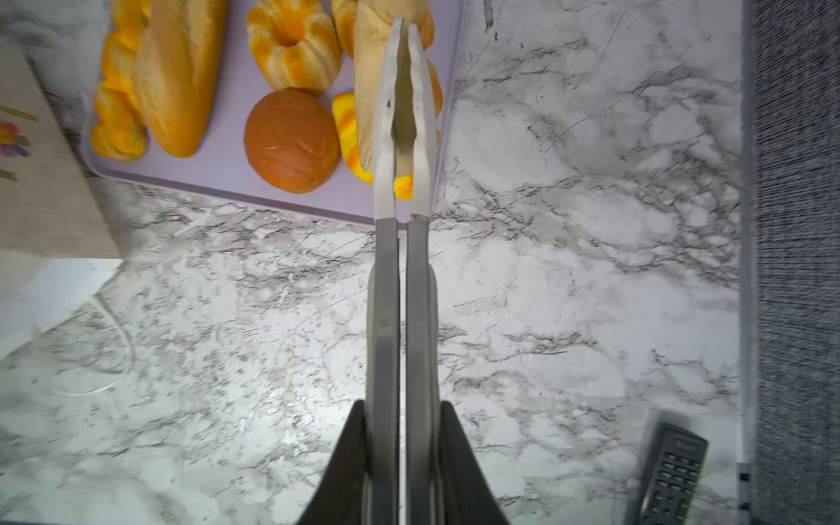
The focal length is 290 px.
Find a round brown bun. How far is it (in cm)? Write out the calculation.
Location: (293, 150)
Edges: (259, 174), (324, 108)
Size in pixels = √((324 - 259)² + (174 - 108)²) = 93 px
Actual size ≈ 8.8 cm
Depth = focal length × actual size / size in pixels = 290 × 8.8 / 93 = 27.4 cm
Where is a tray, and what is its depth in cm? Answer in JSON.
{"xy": [217, 173], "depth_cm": 32.2}
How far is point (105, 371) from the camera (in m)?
0.317
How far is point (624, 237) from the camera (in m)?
0.323
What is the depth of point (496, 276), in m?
0.321
